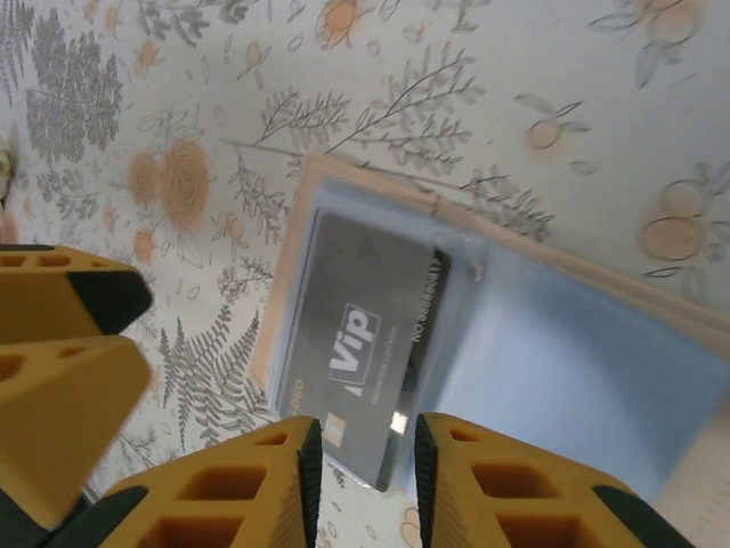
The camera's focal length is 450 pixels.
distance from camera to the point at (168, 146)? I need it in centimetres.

24.0 centimetres.

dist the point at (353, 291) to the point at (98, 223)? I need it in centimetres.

22.7 centimetres.

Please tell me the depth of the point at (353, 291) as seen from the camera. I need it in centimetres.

15.7 centimetres.

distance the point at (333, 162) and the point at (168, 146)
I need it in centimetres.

11.8 centimetres.

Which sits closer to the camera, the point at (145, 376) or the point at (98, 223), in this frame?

The point at (145, 376).

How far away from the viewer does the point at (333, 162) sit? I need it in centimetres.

17.4 centimetres.

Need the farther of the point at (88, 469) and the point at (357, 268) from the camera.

The point at (357, 268).

